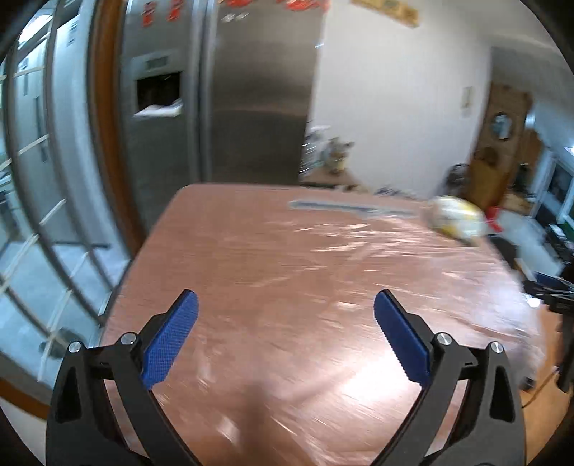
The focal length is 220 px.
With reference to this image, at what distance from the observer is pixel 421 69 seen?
1.182 metres

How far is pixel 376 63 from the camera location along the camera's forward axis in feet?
3.927

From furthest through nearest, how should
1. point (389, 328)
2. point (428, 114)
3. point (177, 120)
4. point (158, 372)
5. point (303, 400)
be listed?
point (428, 114) > point (177, 120) > point (303, 400) > point (389, 328) > point (158, 372)

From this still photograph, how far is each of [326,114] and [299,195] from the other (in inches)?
53.76

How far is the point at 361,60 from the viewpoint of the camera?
1186 mm

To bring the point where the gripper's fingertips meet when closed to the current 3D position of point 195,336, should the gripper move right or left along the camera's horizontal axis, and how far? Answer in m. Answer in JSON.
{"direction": "left", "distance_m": 0.084}

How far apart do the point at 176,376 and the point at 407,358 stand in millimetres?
179

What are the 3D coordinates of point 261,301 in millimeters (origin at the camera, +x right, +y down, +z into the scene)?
(-24, 70, 224)

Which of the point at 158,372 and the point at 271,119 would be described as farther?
the point at 271,119

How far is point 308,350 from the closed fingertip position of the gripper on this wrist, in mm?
94

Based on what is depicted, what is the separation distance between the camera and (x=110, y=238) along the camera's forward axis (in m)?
1.100

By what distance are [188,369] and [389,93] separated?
6.438 feet

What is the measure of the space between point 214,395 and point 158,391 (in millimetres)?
51

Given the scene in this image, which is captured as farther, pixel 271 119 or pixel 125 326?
pixel 271 119

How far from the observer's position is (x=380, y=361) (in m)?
0.176

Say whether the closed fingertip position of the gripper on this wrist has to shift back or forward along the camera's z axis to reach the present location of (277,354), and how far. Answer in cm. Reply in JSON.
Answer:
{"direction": "forward", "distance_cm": 4.9}

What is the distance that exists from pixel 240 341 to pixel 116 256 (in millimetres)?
1498

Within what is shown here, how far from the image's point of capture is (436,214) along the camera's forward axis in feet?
1.218

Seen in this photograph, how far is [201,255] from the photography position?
0.264m

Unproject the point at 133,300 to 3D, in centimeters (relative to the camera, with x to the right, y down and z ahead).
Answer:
(-17.0, 7.3, 19.6)

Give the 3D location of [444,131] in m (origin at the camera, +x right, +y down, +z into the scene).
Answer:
(1.554, -1.007, 1.556)

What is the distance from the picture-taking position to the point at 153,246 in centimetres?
26.4

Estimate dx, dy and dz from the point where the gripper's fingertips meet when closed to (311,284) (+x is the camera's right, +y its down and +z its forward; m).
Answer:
(0.031, 0.022, 0.118)

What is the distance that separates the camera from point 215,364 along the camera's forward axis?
0.537ft

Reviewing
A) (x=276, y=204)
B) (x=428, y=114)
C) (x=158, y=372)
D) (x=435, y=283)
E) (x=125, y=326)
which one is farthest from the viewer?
(x=428, y=114)

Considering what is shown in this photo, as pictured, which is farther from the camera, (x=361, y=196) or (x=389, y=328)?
(x=361, y=196)

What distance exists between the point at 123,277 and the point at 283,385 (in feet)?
4.519
